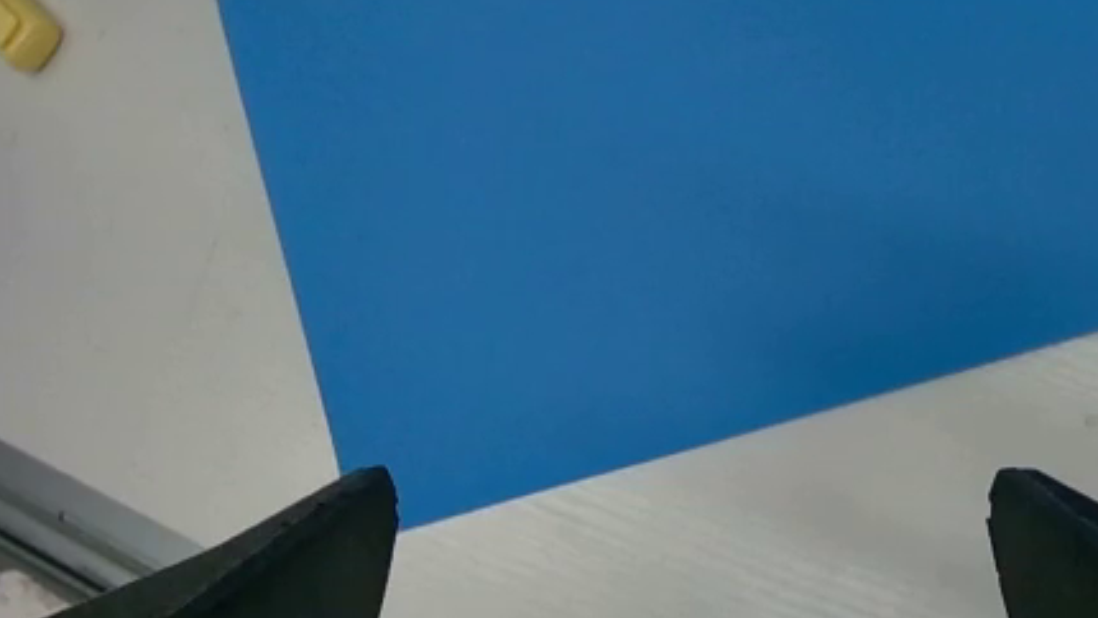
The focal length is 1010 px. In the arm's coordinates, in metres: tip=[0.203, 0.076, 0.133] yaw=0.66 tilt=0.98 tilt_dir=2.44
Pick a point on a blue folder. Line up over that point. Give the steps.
Blue folder: at (767, 103)
Spot straight below the gripper: (849, 473)
Gap right in the image ≈ -0.021 m
Gap up in the image ≈ 0.110 m
Image right, in the arm's axes = (cos(yaw), sin(yaw)) = (cos(0.66), sin(0.66)) = (0.790, 0.613)
Image up, in the arm's axes = (-sin(yaw), cos(yaw)) = (-0.613, 0.790)
Move = gap right × image right + gap up × image up = -0.021 × (0.790, 0.613) + 0.110 × (-0.613, 0.790) = (-0.084, 0.074) m
New position = tip + move = (0.203, 0.076) + (-0.084, 0.074) = (0.119, 0.150) m
Length of the move = √((-0.084)² + 0.074²) = 0.112 m
Lined up to begin with (within 0.02 m)? 0.112 ≥ 0.02, so no
